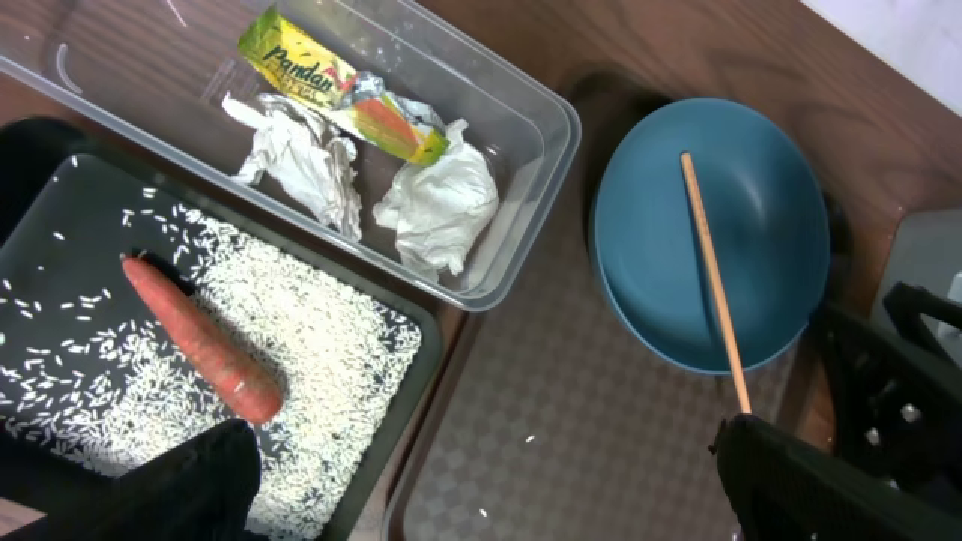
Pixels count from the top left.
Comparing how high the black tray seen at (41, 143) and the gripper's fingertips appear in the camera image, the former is higher.
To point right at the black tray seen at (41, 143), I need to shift 25.1 centimeters left and 1.7 centimeters up.
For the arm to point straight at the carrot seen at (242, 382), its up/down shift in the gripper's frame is 11.7 centimeters down.
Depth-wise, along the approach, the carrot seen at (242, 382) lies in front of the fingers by 16.2 centimeters.
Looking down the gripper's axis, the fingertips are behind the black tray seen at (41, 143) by 20.6 centimeters.
